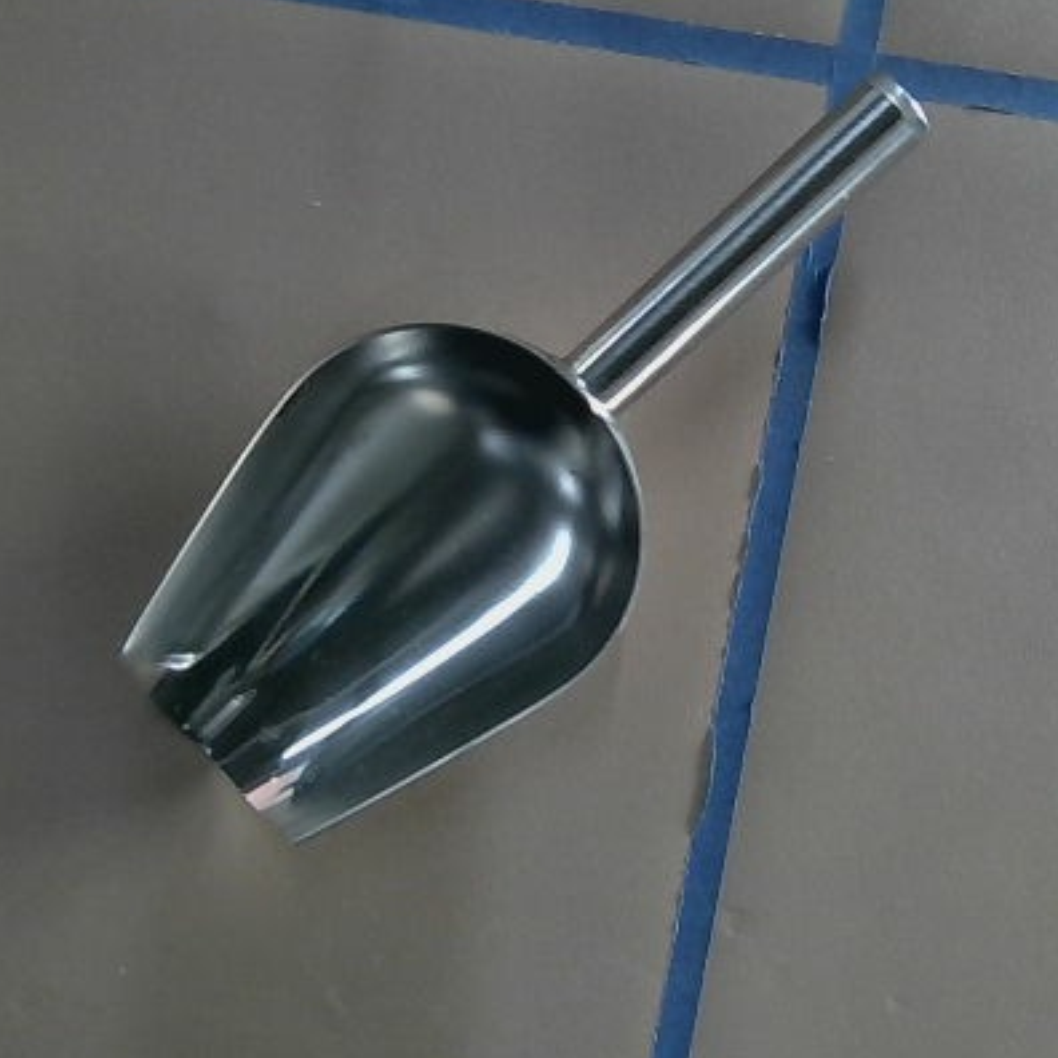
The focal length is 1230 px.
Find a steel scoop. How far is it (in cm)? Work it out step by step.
Position in the image: (410, 559)
Edge pixels: (212, 754), (886, 80)
Size in the image = √((886 - 212)² + (754 - 80)²) = 953 px
Physical size ≈ 23.5 cm
Distance from the camera = focal length · physical size / size in the image = 1230 · 23.5 / 953 = 30.3 cm
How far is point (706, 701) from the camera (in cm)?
33.3
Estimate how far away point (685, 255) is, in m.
0.28
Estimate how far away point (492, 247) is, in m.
0.33
